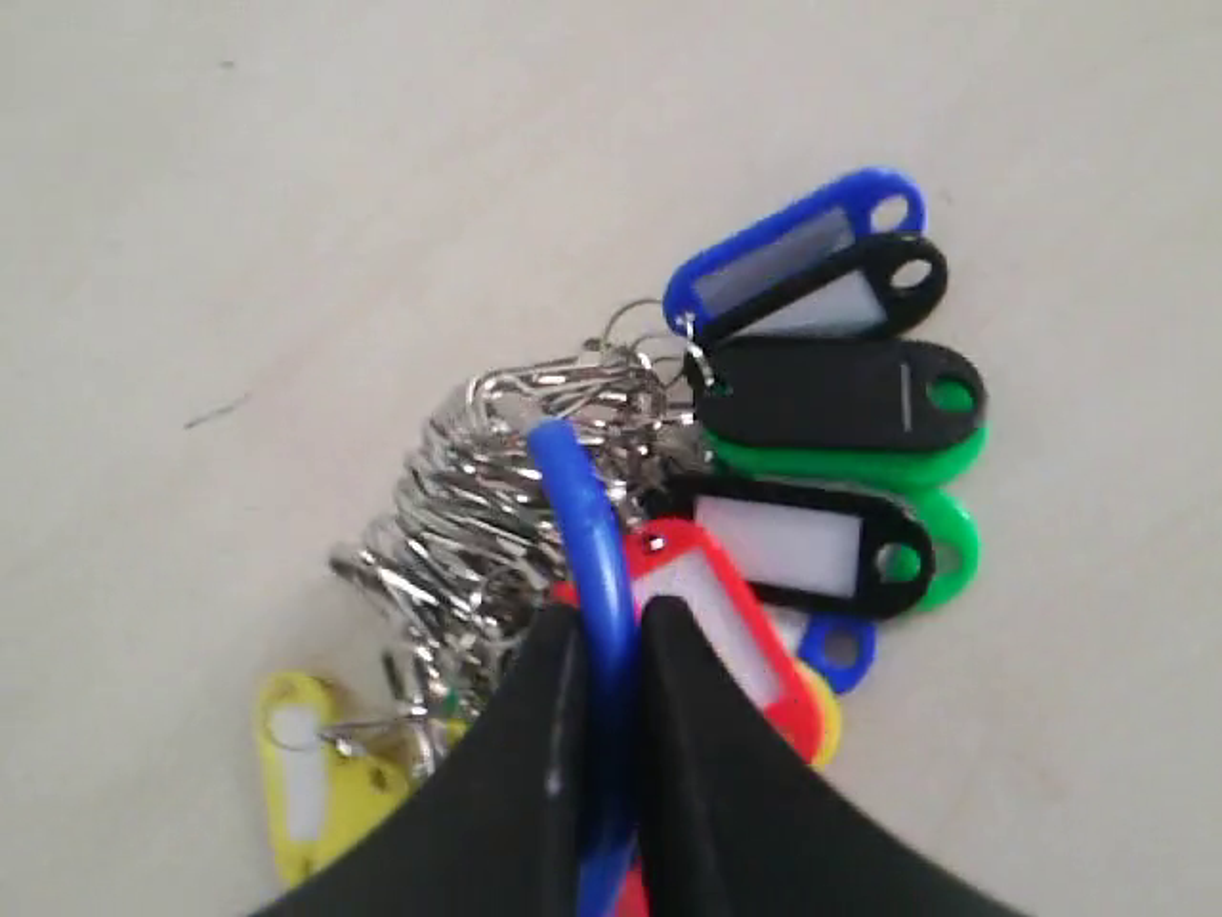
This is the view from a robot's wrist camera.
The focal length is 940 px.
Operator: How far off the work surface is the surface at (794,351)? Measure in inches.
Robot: Its height is 0.8 inches.
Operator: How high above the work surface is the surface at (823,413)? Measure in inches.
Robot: It's 0.9 inches up.
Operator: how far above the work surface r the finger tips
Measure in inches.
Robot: The drop is 2.4 inches.
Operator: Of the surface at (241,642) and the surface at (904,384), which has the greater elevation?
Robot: It's the surface at (904,384).
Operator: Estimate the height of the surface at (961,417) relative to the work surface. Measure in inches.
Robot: Its height is 0.9 inches.
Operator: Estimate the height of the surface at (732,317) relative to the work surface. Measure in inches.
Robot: Its height is 0.7 inches.
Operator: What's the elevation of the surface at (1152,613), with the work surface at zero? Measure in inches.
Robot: Its height is 0.0 inches.
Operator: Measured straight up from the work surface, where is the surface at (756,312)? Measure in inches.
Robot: Its height is 0.7 inches.
